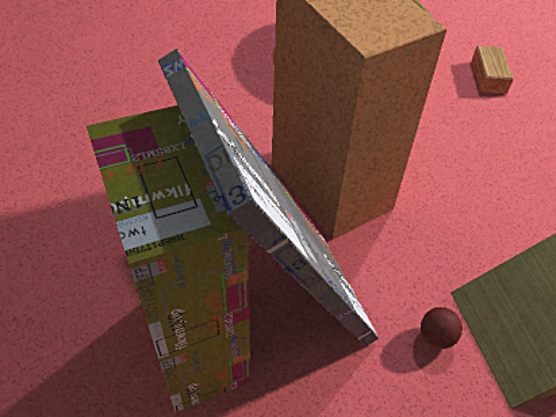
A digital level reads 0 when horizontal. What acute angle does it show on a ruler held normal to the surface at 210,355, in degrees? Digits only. 0
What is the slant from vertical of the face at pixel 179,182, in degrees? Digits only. 90
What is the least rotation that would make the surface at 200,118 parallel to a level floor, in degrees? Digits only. 25
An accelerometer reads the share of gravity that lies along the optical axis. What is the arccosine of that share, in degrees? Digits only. 38
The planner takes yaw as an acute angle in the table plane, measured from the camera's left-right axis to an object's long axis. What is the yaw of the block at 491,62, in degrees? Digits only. 89
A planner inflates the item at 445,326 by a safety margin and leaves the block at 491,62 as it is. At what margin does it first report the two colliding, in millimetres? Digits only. 285
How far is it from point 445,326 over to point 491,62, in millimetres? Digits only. 332
